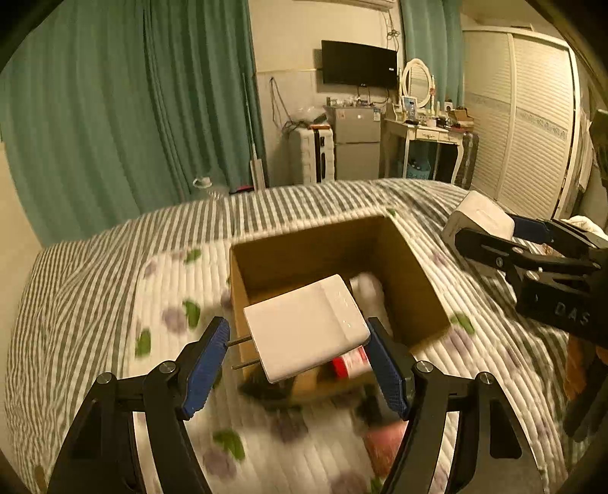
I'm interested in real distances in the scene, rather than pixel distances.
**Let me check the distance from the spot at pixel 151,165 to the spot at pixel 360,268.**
It comes to 1.80m.

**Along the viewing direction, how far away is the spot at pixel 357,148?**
About 1.66m.

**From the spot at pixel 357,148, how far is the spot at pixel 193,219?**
It comes to 1.59m.

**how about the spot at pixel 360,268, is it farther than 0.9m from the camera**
no

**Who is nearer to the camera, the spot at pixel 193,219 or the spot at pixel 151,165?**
The spot at pixel 193,219, it seems.

